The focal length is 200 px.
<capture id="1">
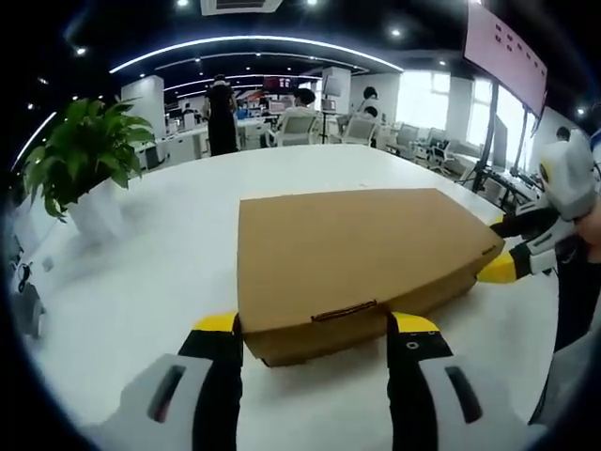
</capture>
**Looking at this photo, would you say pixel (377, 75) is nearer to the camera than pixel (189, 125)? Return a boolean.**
False

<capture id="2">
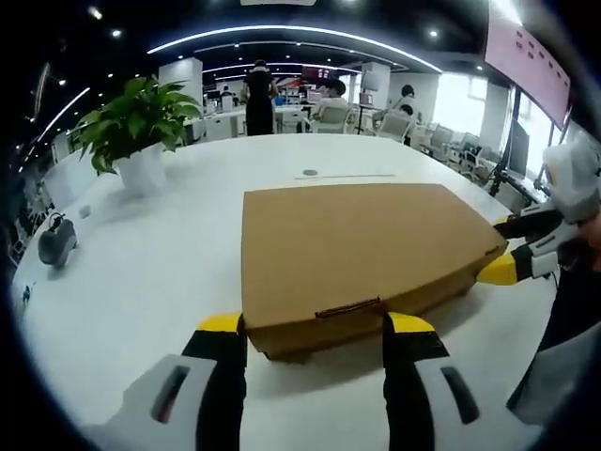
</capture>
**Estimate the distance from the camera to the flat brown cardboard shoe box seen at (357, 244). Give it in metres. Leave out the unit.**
0.15

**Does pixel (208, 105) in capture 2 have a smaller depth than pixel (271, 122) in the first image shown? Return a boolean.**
False

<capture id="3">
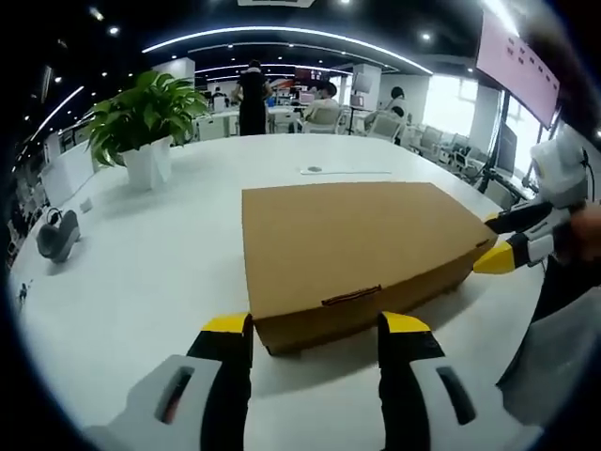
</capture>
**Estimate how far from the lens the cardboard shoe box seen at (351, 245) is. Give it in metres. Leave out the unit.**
0.14

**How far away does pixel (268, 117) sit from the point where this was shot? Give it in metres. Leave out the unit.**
2.65

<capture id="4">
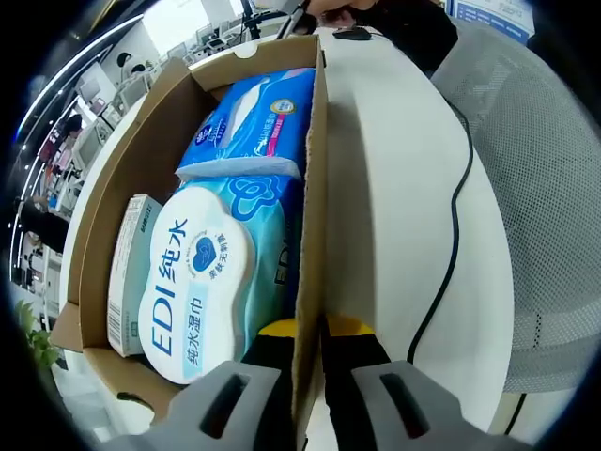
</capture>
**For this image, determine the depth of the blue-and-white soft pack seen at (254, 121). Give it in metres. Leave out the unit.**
0.11

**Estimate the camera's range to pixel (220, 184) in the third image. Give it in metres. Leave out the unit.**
0.42

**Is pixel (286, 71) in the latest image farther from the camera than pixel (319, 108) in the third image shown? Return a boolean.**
False

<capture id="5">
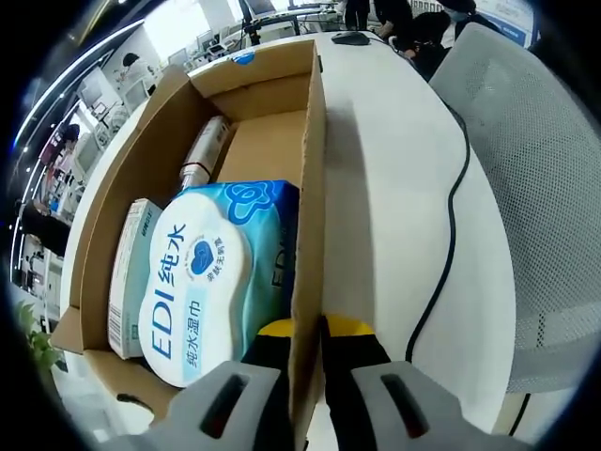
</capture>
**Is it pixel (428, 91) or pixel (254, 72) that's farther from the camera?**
pixel (428, 91)

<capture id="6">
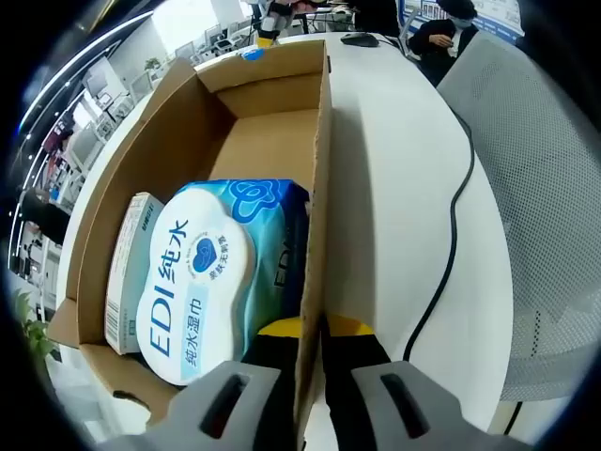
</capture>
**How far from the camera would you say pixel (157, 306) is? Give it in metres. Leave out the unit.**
0.07

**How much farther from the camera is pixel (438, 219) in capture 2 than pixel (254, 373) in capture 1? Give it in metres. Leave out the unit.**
0.04

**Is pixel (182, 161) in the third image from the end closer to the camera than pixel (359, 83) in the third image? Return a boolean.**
True

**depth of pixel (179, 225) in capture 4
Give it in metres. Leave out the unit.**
0.09

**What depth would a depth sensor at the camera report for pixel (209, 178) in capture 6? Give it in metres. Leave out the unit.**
0.18

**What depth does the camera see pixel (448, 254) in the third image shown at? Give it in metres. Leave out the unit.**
0.14

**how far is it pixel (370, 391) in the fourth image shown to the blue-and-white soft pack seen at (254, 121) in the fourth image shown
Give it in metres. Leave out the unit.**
0.15

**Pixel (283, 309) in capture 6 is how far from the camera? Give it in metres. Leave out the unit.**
0.10

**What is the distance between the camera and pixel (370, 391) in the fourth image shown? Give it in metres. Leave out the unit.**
0.05

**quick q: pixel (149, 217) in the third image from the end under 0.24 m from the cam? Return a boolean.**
True

